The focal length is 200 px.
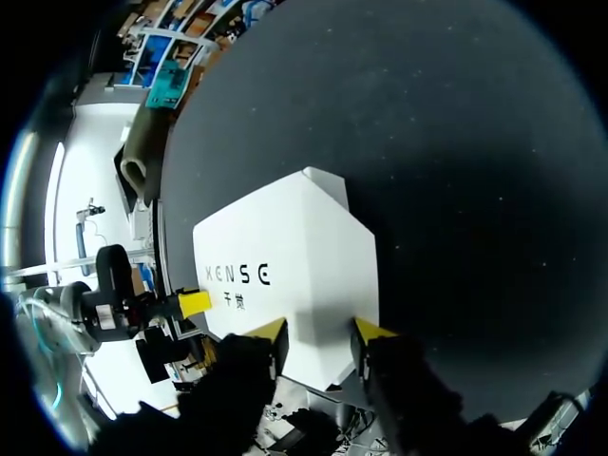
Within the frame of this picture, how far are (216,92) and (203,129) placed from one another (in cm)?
8.9

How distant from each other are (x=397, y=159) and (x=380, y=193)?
0.03 meters

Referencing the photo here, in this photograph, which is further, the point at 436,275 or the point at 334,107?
the point at 334,107

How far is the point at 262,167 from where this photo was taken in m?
0.20

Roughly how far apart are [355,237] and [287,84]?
189 mm

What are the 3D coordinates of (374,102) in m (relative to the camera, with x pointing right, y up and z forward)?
(0.043, 0.106, 0.118)

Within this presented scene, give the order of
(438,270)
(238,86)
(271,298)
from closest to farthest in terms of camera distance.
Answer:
(438,270)
(271,298)
(238,86)

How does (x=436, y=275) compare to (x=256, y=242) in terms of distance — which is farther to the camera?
(x=256, y=242)

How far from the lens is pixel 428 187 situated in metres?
0.11

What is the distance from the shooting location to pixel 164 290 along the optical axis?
100.5 cm

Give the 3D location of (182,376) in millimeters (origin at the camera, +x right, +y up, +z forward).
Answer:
(-2033, -2029, 1987)

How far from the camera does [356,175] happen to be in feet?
0.44

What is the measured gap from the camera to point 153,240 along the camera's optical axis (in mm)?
964

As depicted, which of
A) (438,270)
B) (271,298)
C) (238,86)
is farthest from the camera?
(238,86)

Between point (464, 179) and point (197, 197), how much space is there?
390 millimetres

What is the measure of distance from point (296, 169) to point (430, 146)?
0.11 metres

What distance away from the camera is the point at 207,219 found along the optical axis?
19.3 centimetres

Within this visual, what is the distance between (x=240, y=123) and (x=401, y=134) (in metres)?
0.21

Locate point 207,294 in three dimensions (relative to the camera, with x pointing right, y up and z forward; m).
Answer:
(-0.131, -0.062, 0.207)

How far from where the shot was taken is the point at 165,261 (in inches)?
40.45

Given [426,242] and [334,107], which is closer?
[426,242]

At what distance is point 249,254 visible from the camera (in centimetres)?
14.1

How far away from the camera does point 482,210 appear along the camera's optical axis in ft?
0.28
